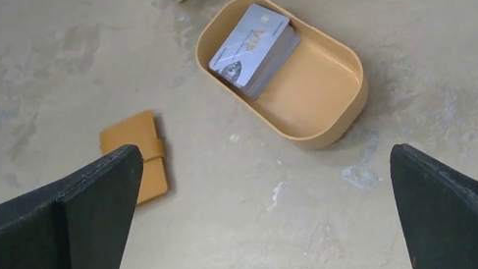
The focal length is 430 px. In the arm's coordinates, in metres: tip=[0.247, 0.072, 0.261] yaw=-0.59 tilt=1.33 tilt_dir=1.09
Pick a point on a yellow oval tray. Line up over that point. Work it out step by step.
Yellow oval tray: at (308, 104)
Where the gripper would land: (384, 236)
Error right in the picture ≈ -0.060 m
Error up in the picture ≈ 0.131 m
Picture right, in the arm's axes = (cos(yaw), sin(yaw)) = (cos(-0.59), sin(-0.59)) = (0.831, -0.556)
Picture up, in the arm's axes = (-sin(yaw), cos(yaw)) = (0.556, 0.831)
Move = error right × picture right + error up × picture up = -0.060 × (0.831, -0.556) + 0.131 × (0.556, 0.831) = (0.023, 0.142) m
Goal = tip + move = (0.247, 0.072) + (0.023, 0.142) = (0.270, 0.214) m
Distance to move = √(0.023² + 0.142²) = 0.144 m
Already lined up (within 0.02 m)? 0.144 ≥ 0.02, so no
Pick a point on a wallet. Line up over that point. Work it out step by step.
Wallet: at (134, 131)
Where the gripper would land: (384, 236)
Error right in the picture ≈ -0.264 m
Error up in the picture ≈ 0.126 m
Picture right, in the arm's axes = (cos(yaw), sin(yaw)) = (cos(-0.59), sin(-0.59)) = (0.831, -0.556)
Picture up, in the arm's axes = (-sin(yaw), cos(yaw)) = (0.556, 0.831)
Move = error right × picture right + error up × picture up = -0.264 × (0.831, -0.556) + 0.126 × (0.556, 0.831) = (-0.149, 0.251) m
Goal = tip + move = (0.247, 0.072) + (-0.149, 0.251) = (0.098, 0.323) m
Distance to move = √((-0.149)² + 0.251²) = 0.292 m
Already lined up (within 0.02 m)? 0.292 ≥ 0.02, so no
